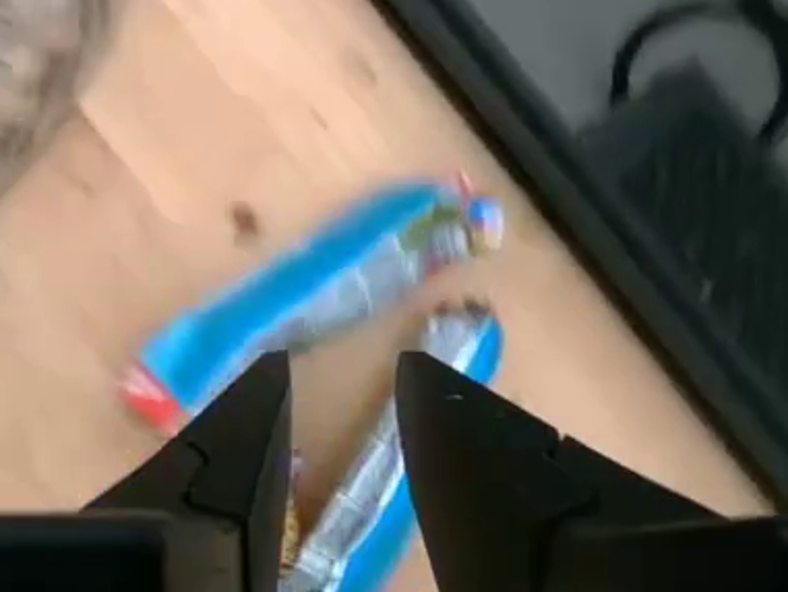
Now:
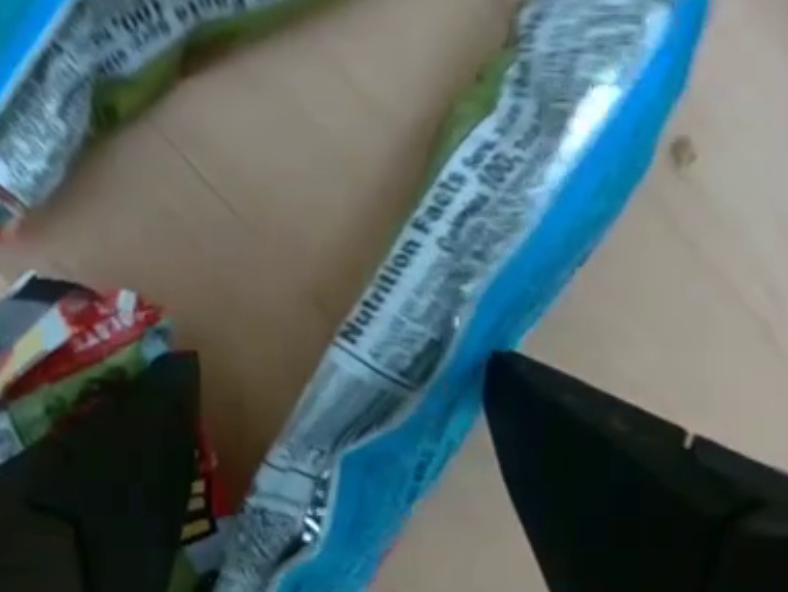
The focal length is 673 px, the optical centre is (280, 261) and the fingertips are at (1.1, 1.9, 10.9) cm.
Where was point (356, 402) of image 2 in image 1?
[351, 520]
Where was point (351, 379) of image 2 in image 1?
[346, 508]
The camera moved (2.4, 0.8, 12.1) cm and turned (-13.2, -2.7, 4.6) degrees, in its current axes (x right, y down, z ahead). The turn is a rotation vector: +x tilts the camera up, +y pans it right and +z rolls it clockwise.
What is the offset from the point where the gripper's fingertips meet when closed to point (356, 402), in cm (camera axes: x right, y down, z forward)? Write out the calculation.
Match in image 1: (351, 520)
Lens distortion: small
With the camera's turn undone = (351, 520) rotated by (13.2, 2.7, -4.6) degrees = (392, 348)
Disparity in y = 348 - 402 = -54 px
Pixels from centre = 348 - 261 = 87 px
Depth = (focal length · move down - pixels from centre · move ahead) / disparity = (673 · 0.8 - 87 · 12.1) / (-54) = (538.4 - 1052.7) / (-54) = -514.3 / (-54) = 9.5 cm
Right of the camera = (x - centre x) · depth / focal length = (356 - 280) · 9.5 / 673 = 1.1 cm
Down from the camera = (y - centre y) · depth / focal length = (402 - 261) · 9.5 / 673 = 2.0 cm
Offset = (right, down, depth) - fingertips = (1.1, 2.0, 9.5) - (1.1, 1.9, 10.9) = (0.0, 0.1, -1.4) cm
Between the fingers? yes
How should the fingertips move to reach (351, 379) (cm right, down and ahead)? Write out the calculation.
Match in image 1: (346, 508)
Lens distortion: small
With the camera's turn undone = (346, 508) rotated by (13.2, 2.7, -4.6) degrees = (387, 337)
Disparity in y = 337 - 379 = -42 px
Pixels from centre = 337 - 261 = 76 px
Depth = (focal length · move down - pixels from centre · move ahead) / disparity = (673 · 0.8 - 76 · 12.1) / (-42) = (538.4 - 919.6) / (-42) = -381.2 / (-42) = 9.1 cm
Right of the camera = (x - centre x) · depth / focal length = (351 - 280) · 9.1 / 673 = 1.0 cm
Down from the camera = (y - centre y) · depth / focal length = (379 - 261) · 9.1 / 673 = 1.6 cm
Offset = (right, down, depth) - fingertips = (1.0, 1.6, 9.1) - (1.1, 1.9, 10.9) = (-0.1, -0.3, -1.8) cm
Between the fingers? yes
